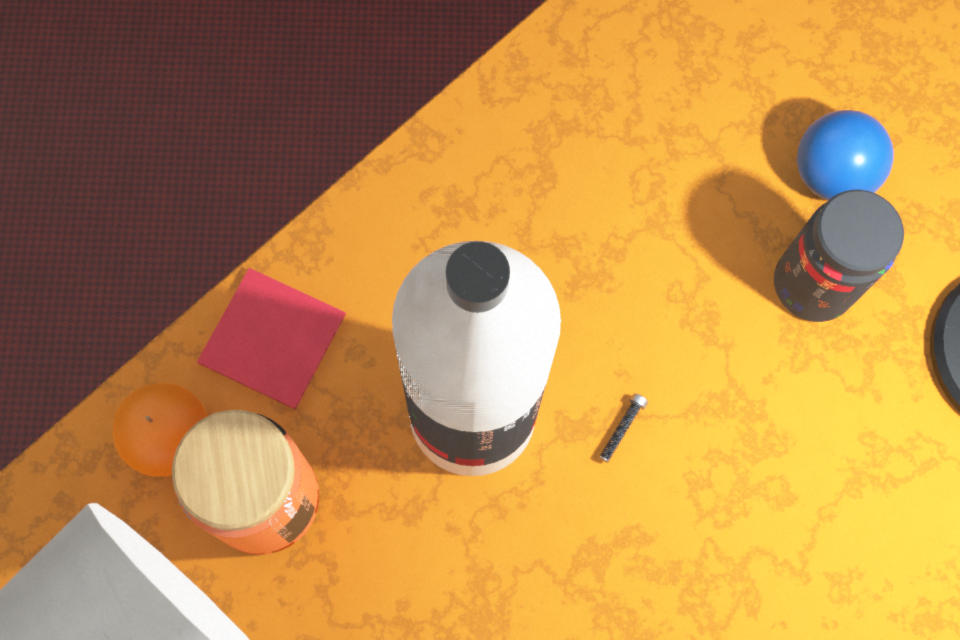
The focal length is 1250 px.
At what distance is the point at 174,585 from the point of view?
0.369 meters

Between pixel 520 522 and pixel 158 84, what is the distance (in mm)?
1332

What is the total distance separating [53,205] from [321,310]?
116.0cm

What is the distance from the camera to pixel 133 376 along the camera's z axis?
0.879 metres

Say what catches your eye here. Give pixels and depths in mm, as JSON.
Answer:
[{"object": "jar", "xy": [245, 482], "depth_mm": 733}]

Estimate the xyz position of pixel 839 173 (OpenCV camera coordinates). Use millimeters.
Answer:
(251, -102, 871)

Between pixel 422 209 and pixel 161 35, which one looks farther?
pixel 161 35

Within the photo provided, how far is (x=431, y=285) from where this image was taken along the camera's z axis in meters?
0.616

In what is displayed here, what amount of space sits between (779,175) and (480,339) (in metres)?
0.409

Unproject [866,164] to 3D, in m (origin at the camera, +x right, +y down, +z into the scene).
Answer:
(0.268, -0.108, 0.867)

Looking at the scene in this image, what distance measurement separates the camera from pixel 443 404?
0.661 metres

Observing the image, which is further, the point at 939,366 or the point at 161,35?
the point at 161,35

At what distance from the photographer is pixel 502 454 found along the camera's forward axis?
80.7cm

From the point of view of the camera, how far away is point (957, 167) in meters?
0.933

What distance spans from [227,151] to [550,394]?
118.4 cm

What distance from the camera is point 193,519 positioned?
74.5 cm

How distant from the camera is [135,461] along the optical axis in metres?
0.817

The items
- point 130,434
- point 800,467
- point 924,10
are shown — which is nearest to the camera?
point 130,434
